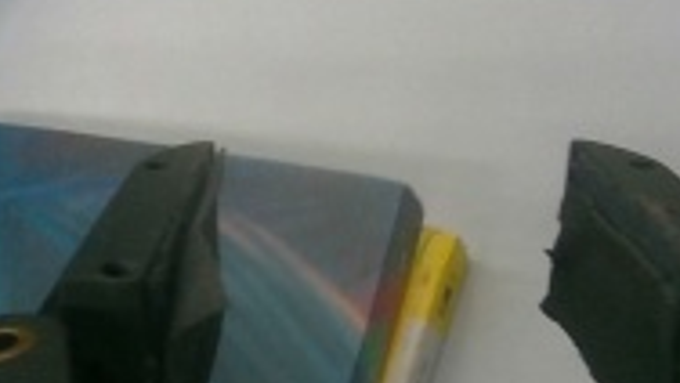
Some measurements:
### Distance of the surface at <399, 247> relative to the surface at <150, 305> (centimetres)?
9

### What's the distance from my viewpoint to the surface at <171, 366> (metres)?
0.07

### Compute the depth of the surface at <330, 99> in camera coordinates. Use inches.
9

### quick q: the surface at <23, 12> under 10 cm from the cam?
nope

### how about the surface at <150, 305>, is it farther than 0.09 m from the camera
nope

